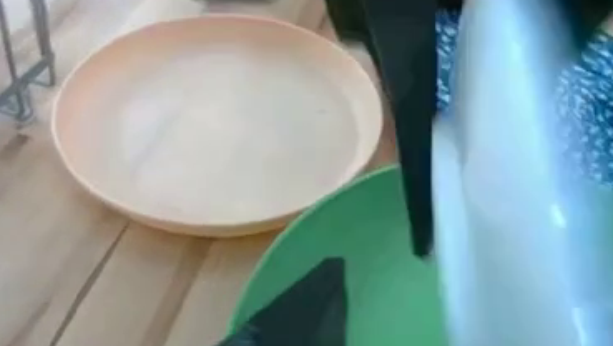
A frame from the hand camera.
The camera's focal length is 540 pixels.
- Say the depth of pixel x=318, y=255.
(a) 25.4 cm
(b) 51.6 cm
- (a) 25.4 cm
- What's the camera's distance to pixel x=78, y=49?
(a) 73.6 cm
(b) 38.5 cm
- (b) 38.5 cm
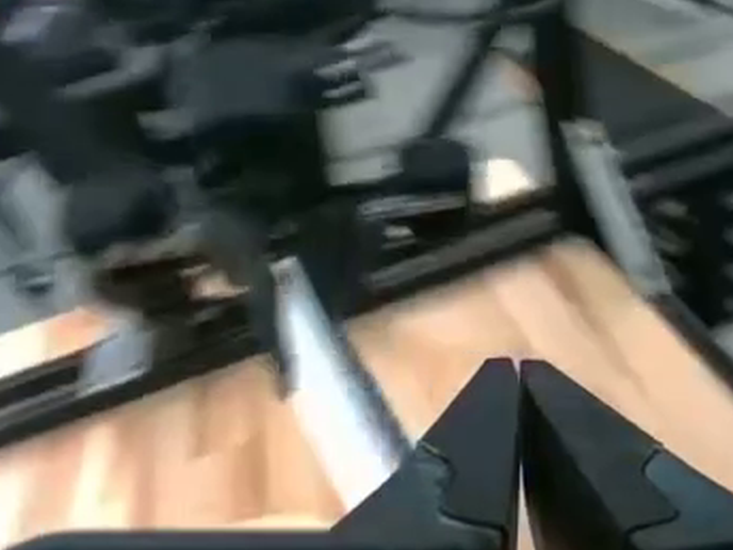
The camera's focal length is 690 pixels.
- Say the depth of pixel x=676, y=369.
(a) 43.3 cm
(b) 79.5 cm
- (a) 43.3 cm
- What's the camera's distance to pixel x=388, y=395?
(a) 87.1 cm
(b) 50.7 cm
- (b) 50.7 cm
